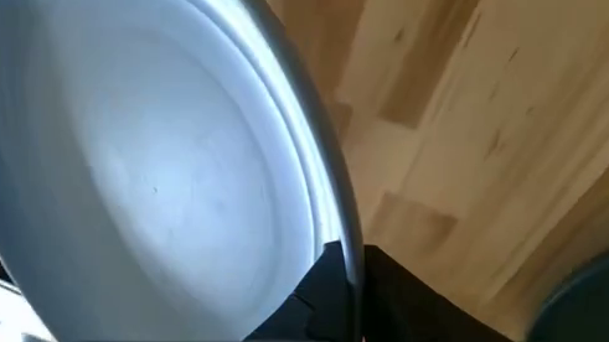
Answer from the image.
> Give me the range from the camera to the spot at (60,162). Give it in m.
Estimated at 0.177 metres.
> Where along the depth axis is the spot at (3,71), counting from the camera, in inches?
6.4 inches or so.
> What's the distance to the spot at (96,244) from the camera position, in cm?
The camera is 18.5 centimetres from the spot at (96,244).
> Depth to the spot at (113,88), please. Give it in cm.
14.5 centimetres.
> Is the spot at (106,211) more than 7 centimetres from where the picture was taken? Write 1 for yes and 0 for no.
1
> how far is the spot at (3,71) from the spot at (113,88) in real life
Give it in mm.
Straight line: 53 millimetres.
